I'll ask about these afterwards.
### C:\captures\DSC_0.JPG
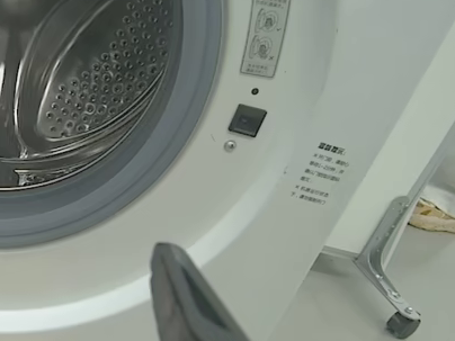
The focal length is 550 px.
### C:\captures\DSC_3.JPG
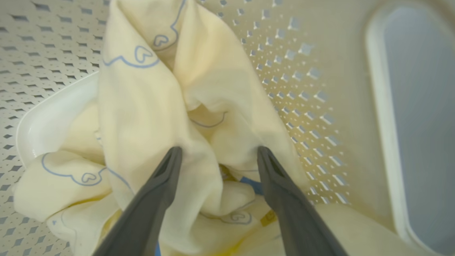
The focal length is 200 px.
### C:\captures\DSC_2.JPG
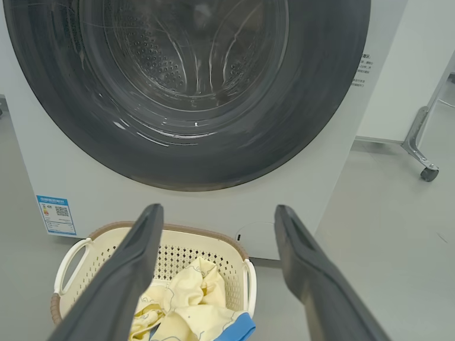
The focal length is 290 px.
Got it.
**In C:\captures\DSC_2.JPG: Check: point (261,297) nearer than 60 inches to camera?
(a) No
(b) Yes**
(b) Yes

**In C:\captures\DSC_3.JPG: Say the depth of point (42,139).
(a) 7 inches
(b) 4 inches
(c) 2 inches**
(a) 7 inches

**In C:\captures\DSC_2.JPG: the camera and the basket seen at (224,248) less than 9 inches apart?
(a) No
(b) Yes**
(a) No

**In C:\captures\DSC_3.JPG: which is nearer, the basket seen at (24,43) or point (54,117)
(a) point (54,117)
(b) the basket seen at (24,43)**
(b) the basket seen at (24,43)

